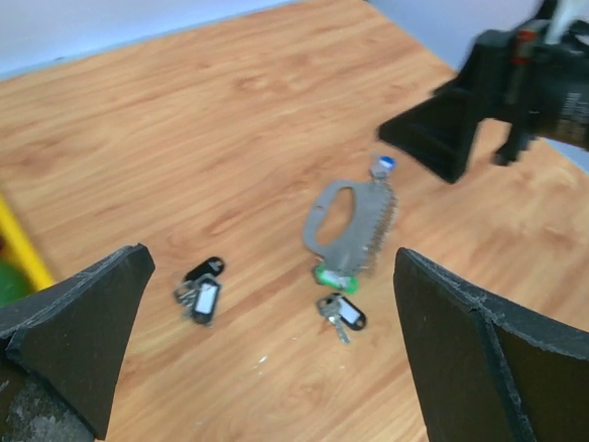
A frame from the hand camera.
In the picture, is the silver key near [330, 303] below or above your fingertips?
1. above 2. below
2.
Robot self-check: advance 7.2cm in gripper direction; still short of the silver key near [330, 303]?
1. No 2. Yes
2.
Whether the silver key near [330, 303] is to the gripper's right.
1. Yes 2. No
1.
